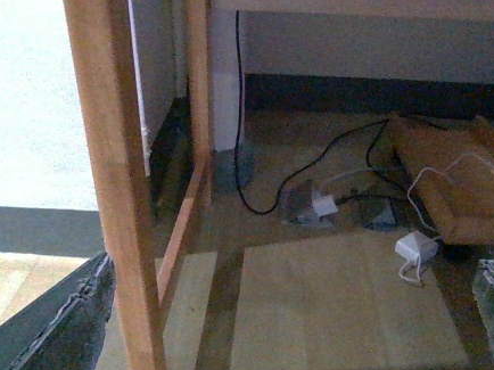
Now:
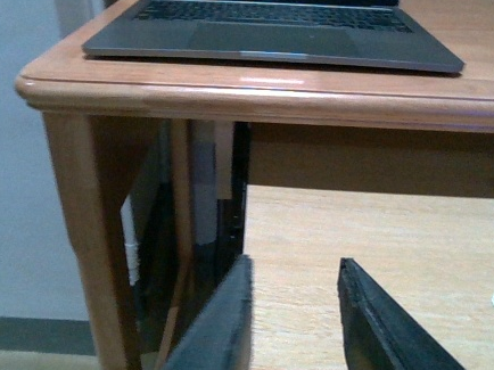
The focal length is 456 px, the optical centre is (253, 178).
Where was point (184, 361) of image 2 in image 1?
on the gripper
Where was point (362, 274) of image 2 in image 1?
on the gripper
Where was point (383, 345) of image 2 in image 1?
on the gripper
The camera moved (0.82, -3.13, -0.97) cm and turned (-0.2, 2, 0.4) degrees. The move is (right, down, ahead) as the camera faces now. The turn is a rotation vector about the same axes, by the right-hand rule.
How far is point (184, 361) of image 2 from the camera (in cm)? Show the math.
Same point in image 1: it moves with the camera, so can't triangulate
Depth ≈ 6.8 cm
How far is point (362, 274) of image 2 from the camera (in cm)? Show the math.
Same point in image 1: it moves with the camera, so can't triangulate
Depth ≈ 9.2 cm
